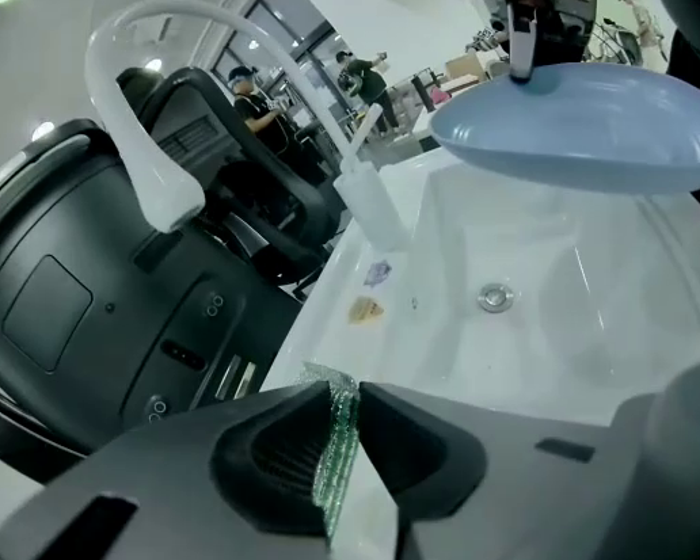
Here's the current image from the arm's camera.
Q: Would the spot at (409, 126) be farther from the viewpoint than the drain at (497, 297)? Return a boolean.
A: true
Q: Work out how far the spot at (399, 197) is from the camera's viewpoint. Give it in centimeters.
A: about 34.8 cm
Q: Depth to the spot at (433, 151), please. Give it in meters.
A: about 0.394 m
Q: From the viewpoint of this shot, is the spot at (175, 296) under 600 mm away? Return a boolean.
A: true
